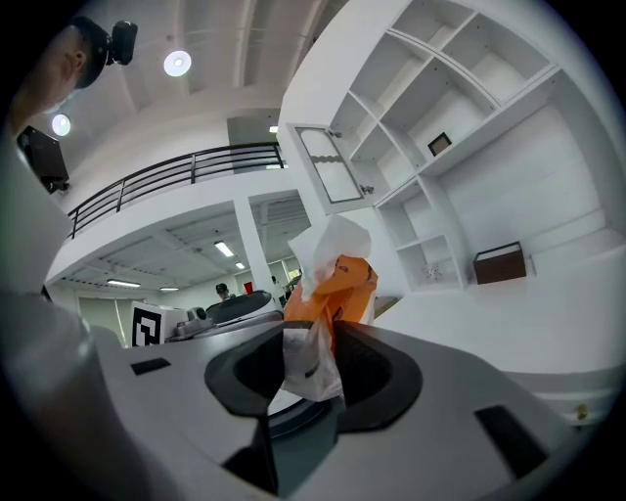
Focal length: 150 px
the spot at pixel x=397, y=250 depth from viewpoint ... 69.5 cm
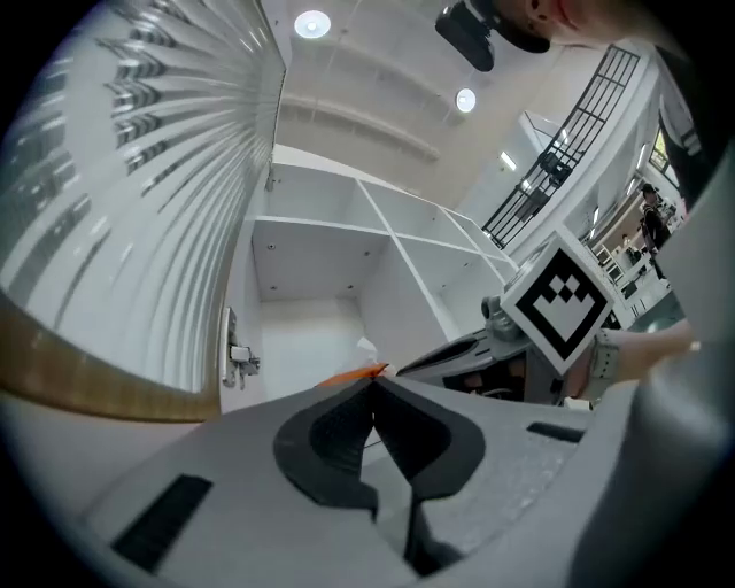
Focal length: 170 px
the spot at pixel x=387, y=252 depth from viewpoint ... 37.8 cm
